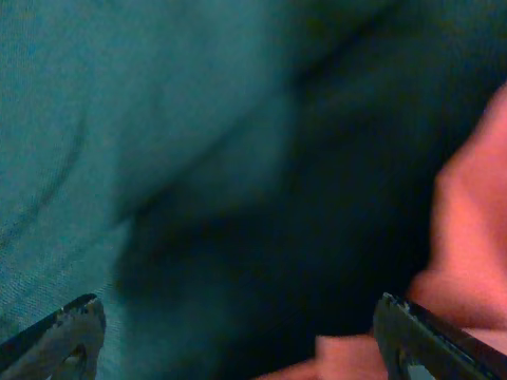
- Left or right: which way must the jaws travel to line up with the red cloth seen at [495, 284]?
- The answer is right.
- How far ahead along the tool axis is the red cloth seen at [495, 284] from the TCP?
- That'd be 0.012 m.
